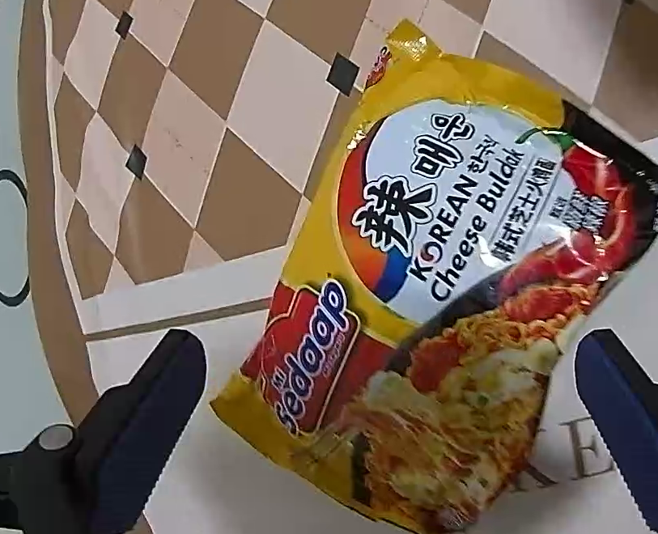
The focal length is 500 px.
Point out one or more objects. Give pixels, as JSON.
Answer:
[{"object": "yellow noodle packet", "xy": [450, 290]}]

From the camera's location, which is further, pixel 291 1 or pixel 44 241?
pixel 44 241

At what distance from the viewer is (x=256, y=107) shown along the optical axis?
0.197 m

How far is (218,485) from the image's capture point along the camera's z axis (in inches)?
9.73

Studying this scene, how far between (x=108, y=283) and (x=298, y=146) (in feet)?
0.449

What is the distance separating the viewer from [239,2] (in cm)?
19.5

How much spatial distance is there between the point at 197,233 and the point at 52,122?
0.474 ft

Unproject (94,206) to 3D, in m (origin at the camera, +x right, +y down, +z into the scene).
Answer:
(-0.129, -0.029, 0.249)

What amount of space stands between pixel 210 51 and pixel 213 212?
7.3 centimetres

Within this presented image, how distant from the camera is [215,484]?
24.8 centimetres

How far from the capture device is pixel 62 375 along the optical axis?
0.270 metres

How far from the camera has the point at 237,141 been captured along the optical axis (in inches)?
7.99

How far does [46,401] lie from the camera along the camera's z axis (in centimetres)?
35.0

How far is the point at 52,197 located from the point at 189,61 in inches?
5.22

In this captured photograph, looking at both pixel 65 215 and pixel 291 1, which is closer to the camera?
pixel 291 1

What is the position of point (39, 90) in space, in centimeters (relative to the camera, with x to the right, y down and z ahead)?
(-19.6, -10.7, 27.3)

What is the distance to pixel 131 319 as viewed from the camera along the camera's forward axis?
0.806ft
